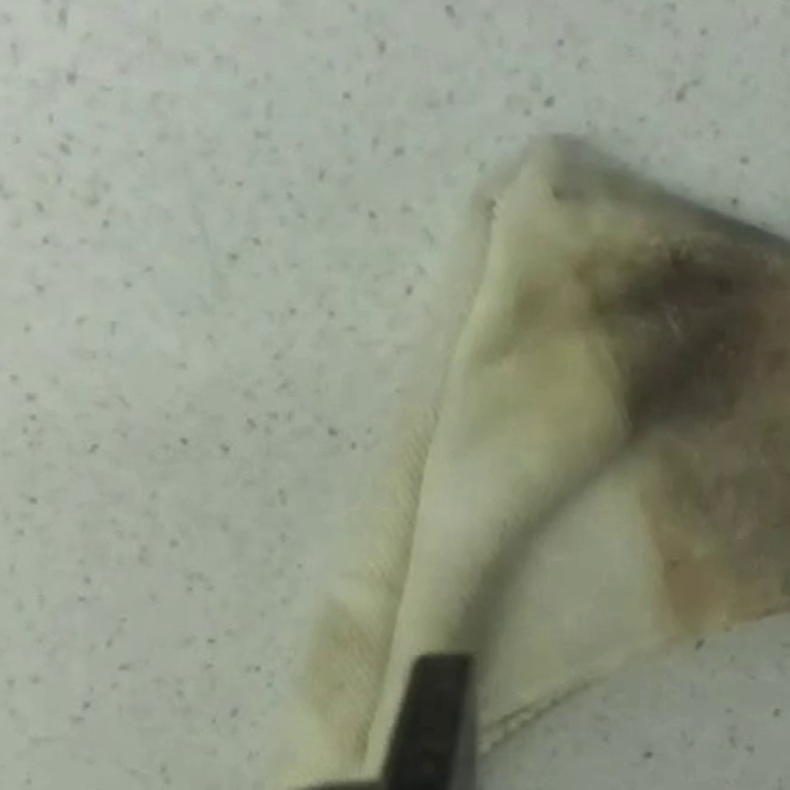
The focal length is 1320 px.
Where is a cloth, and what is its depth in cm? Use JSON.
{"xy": [720, 446], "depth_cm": 32.1}
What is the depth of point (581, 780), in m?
0.38
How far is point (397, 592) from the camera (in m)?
0.34
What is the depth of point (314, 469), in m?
0.33
